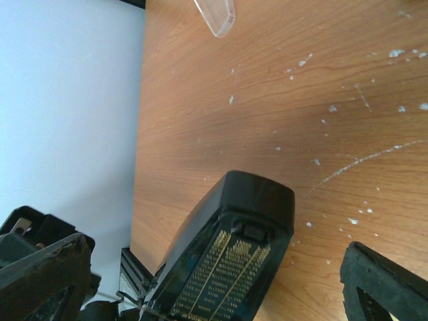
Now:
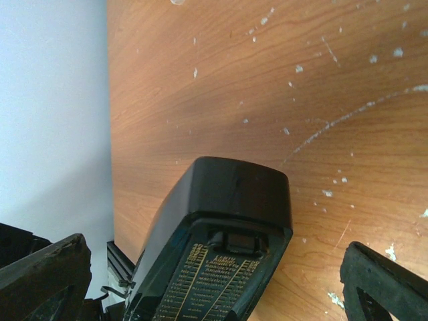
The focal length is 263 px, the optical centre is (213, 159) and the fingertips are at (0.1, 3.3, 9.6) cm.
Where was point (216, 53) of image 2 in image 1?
[253, 84]
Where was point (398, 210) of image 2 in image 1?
[419, 242]
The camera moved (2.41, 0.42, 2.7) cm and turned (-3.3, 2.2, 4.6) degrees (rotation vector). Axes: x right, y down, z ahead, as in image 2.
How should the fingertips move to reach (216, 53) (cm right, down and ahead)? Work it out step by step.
Same point in image 1: (253, 84)
Lens distortion: small
With the camera's turn undone = (253, 84) rotated by (3.3, -2.2, -4.6) degrees = (237, 65)
Shift in x = 237 − 216 = 21 px
Pixels from centre = 237 − 213 = 24 px
Depth = (focal length × move right − pixels from centre × move ahead) / shift = (263 × 2.41 − 24 × 2.7) / 21 = (633.83 − 64.8) / 21 = 569.03 / 21 = 27.1 cm
Right of the camera = (x − centre x) × depth / focal length = (216 − 213) × 27.1 / 263 = 0.3 cm
Down from the camera = (y − centre y) × depth / focal length = (53 − 159) × 27.1 / 263 = -10.9 cm
Offset = (right, down, depth) − fingertips = (0.3, -10.9, 27.1) − (0.1, 3.3, 9.6) = (0.2, -14.2, 17.5) cm
Is that point where the fingertips would close? no
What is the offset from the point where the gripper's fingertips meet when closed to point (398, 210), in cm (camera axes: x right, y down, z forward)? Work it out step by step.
Same point in image 1: (419, 242)
Lens distortion: small
With the camera's turn undone = (419, 242) rotated by (3.3, -2.2, -4.6) degrees = (406, 208)
Shift in x = 406 − 398 = 8 px, too small to triangulate
Depth ≈ 14.1 cm
Right of the camera ≈ 10.1 cm
Down from the camera ≈ 2.8 cm
Offset = (right, down, depth) − fingertips = (10.1, 2.8, 14.1) − (0.1, 3.3, 9.6) = (10.0, -0.5, 4.5) cm
Is that point where the fingertips would close? no
